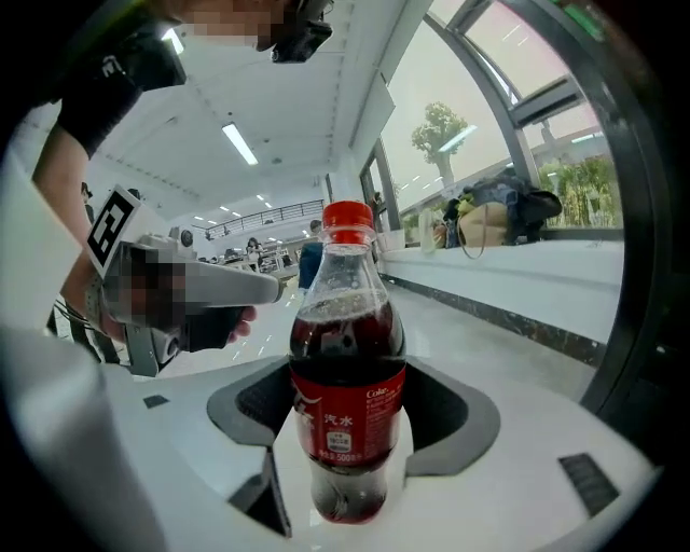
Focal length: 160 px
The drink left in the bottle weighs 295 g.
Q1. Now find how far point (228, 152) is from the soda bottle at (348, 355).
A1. ~368 centimetres

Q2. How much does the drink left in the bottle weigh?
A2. The drink left in the bottle weighs 295 g.

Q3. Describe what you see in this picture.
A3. A bottle of dark soda with a red cap stands between dark gripper jaws in a bright indoor space with large windows, while a person on the left holds a device with a black-and-white marker.

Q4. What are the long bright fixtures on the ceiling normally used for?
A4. Lighting the room.

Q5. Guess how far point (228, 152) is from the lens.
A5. ~207 centimetres

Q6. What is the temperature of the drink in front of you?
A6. Can't tell from the photo.

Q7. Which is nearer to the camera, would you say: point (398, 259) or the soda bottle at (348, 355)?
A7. the soda bottle at (348, 355)

